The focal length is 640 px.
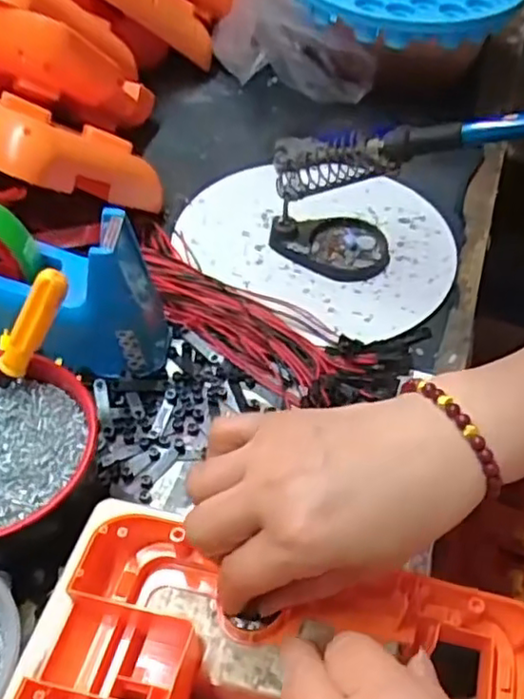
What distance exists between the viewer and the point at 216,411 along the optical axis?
0.446 m

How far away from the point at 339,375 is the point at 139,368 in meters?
0.141

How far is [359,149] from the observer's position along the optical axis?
49.2 cm

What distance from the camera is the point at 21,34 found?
0.528 metres

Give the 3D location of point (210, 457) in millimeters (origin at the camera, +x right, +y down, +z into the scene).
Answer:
(-21, 50, 272)

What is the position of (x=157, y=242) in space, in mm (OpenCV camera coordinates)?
(-83, -78, 564)

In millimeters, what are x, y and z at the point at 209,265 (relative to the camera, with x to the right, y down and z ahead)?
(-41, -60, 564)

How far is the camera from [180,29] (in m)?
0.708

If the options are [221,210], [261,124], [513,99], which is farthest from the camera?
[513,99]

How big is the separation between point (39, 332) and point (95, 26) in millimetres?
354

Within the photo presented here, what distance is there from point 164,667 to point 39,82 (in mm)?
450

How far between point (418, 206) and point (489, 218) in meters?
0.068

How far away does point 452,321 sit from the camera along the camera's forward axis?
513 millimetres

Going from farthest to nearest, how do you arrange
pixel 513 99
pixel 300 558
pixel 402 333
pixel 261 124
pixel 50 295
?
1. pixel 513 99
2. pixel 261 124
3. pixel 402 333
4. pixel 50 295
5. pixel 300 558

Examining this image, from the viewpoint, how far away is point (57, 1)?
561 mm

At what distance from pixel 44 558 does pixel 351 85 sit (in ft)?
1.911

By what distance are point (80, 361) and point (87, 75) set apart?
9.88 inches

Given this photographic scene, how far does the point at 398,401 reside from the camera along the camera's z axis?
10.63 inches

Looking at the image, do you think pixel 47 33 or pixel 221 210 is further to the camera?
pixel 221 210

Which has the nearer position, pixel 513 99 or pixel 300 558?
pixel 300 558

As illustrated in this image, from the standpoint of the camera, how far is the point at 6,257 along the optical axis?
42.6 cm

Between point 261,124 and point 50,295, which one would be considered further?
point 261,124

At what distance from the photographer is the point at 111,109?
0.632 meters
